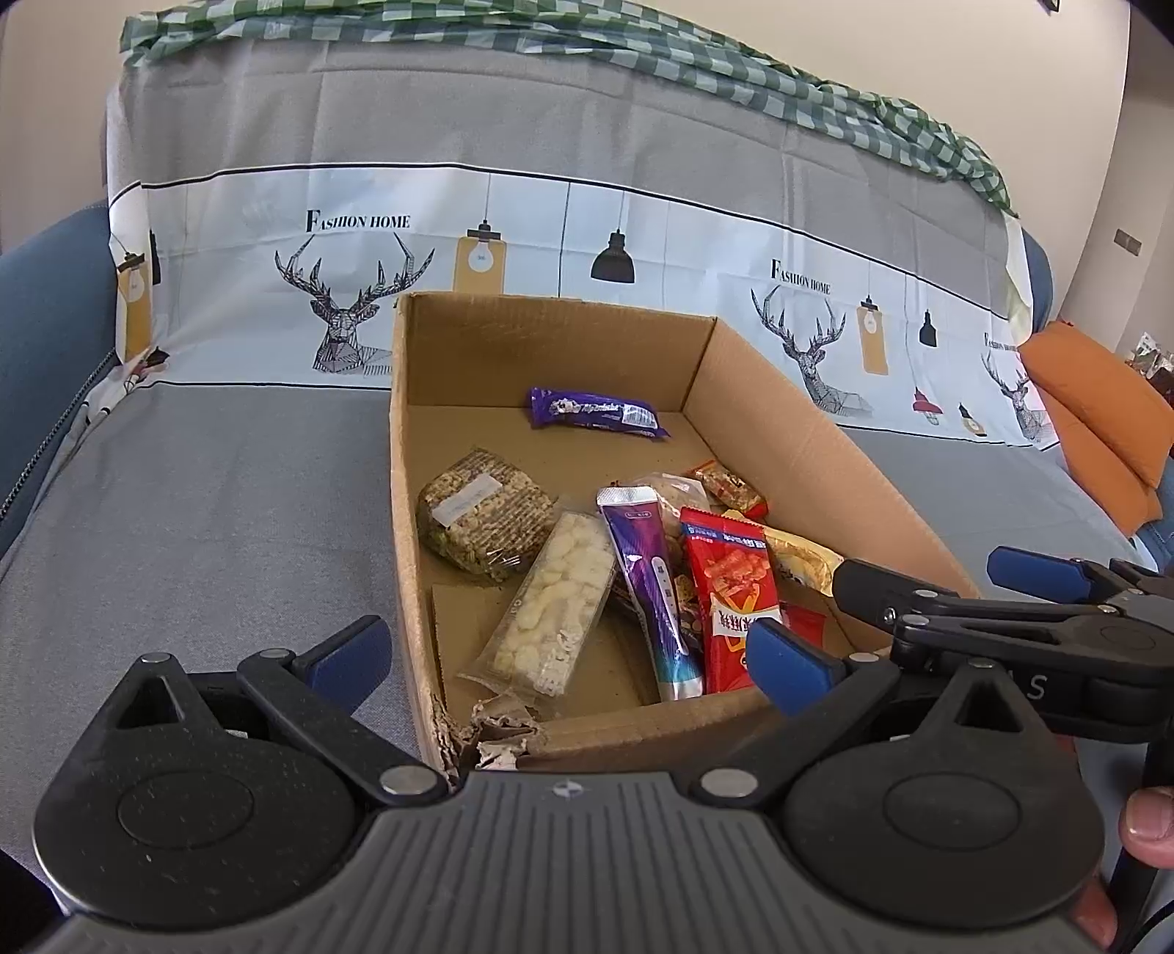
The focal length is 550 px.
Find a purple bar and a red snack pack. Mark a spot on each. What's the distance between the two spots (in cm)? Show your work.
Purple bar: at (599, 412), depth ~ 45.5 cm
Red snack pack: at (734, 595), depth ~ 31.0 cm
Difference across the image ~ 14.7 cm
Depth difference = 45.5 - 31.0 = 14.5 cm
Distance = sqrt(difference across the image**2 + depth difference**2) = sqrt(14.7**2 + 14.5**2) = 20.6 cm
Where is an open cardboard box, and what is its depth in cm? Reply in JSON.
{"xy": [777, 410], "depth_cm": 40.0}
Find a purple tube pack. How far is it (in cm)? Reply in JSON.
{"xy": [650, 587], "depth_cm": 28.6}
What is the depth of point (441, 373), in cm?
43.3
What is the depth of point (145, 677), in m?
0.071
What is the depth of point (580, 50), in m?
0.506
